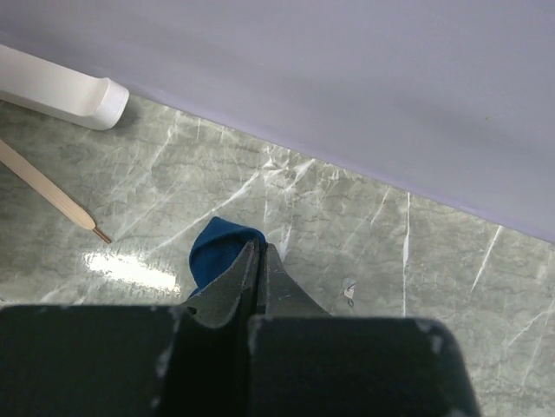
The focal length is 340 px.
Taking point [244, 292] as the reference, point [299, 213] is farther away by 0.164 m.
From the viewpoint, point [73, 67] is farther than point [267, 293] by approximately 0.141 m.
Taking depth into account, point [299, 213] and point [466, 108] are 0.127 m apart.
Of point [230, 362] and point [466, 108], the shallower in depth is point [230, 362].
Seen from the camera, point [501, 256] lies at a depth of 0.287 m.
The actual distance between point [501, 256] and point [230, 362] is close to 0.308 m.
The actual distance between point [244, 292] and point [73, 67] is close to 0.226 m.
